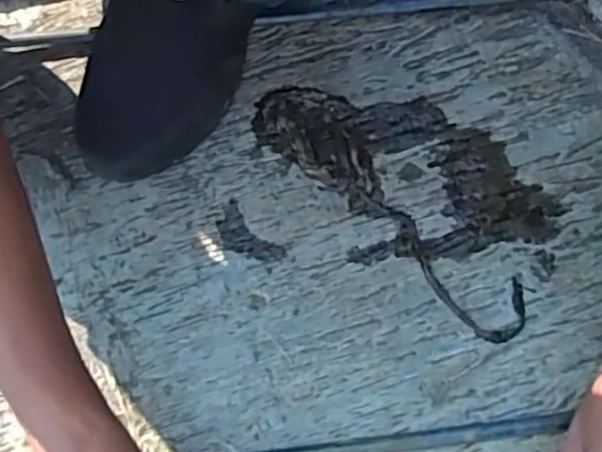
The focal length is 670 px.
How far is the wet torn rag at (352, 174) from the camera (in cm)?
49.1
